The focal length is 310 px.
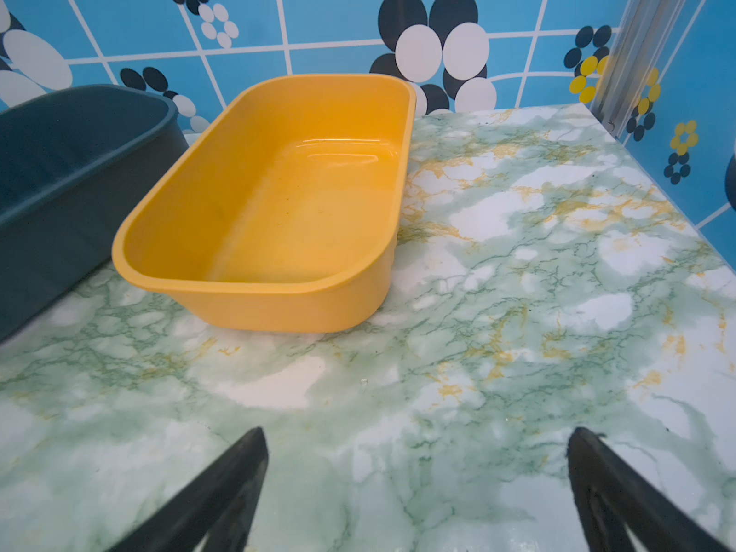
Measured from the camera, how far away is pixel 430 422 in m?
0.169

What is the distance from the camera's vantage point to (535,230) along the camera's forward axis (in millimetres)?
238

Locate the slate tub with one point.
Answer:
(45, 182)

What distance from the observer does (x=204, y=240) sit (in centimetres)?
25.2

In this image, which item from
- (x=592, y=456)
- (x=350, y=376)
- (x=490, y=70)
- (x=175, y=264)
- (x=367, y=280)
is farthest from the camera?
(x=490, y=70)

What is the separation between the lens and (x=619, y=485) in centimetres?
5.8

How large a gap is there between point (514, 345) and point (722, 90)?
0.311 metres

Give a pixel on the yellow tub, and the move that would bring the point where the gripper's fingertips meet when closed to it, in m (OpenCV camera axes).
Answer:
[285, 205], offset (-0.086, -0.110, 0.204)

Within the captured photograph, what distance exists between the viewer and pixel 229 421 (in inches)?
7.49

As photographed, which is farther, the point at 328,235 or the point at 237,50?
the point at 237,50

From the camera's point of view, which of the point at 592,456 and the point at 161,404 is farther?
the point at 161,404

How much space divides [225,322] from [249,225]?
0.107 metres

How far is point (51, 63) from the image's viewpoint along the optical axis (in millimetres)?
398

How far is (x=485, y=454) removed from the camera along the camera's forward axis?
0.511 ft

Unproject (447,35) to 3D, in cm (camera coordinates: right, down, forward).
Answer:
(9.2, -25.9, 33.9)

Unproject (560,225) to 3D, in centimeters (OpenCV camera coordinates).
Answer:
(16.2, -4.0, 23.7)

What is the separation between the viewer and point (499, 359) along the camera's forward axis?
18.3 centimetres

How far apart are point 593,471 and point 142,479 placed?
20.9 cm

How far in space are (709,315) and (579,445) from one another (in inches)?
7.79
